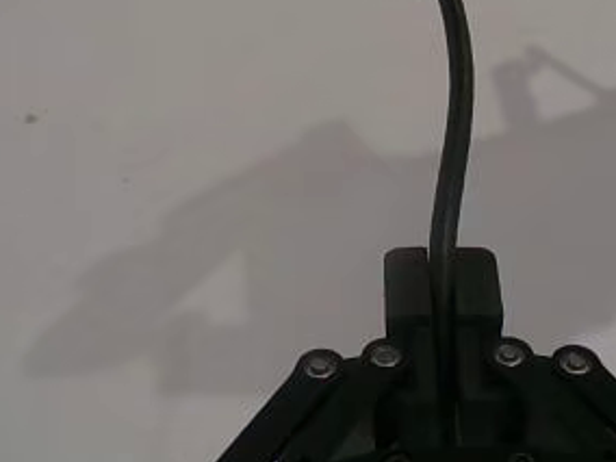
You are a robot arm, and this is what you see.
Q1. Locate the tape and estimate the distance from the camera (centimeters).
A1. I can't spot any tape.

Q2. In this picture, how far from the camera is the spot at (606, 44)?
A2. The camera is 29.2 centimeters from the spot at (606, 44).

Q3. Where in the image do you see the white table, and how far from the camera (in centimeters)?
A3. (46, 124), 37.0 centimeters

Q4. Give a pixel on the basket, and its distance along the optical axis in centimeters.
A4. I can't tell, because I don't see any basket.

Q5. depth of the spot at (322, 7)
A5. The spot at (322, 7) sits about 35.0 centimeters away.

